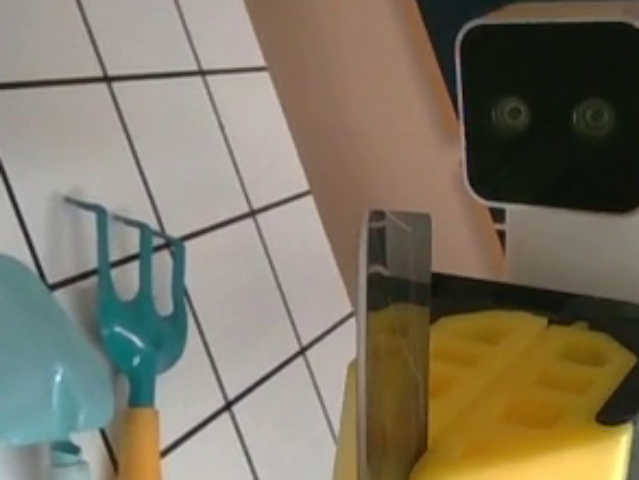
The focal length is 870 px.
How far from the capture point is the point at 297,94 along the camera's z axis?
72.3 centimetres

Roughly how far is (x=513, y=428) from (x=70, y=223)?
0.35 metres

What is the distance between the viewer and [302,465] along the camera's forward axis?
0.56m

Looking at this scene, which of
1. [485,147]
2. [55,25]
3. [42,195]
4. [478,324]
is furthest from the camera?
[55,25]

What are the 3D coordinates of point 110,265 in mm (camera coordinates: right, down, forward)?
(-104, 13, 435)

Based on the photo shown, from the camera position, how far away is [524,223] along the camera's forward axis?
199mm

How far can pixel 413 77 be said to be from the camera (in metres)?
0.69

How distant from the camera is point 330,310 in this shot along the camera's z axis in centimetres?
64.5

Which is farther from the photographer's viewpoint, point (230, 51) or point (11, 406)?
point (230, 51)

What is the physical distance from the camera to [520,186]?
0.615 feet

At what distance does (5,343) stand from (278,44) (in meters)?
0.42

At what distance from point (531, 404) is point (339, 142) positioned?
0.59 meters

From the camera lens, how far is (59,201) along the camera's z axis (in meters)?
0.44

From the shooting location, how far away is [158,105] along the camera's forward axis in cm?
53.0

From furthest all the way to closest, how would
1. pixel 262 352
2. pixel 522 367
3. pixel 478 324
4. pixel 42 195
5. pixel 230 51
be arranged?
pixel 230 51 → pixel 262 352 → pixel 42 195 → pixel 478 324 → pixel 522 367

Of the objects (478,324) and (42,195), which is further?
(42,195)

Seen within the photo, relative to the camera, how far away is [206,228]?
53.7 centimetres

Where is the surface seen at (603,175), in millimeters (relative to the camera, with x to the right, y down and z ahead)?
(59, -13, 177)

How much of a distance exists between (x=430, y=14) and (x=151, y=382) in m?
0.39

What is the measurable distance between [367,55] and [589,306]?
54.5cm

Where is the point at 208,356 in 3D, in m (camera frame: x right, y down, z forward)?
(-0.064, 0.068, 0.504)

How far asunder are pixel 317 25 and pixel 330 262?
7.79 inches
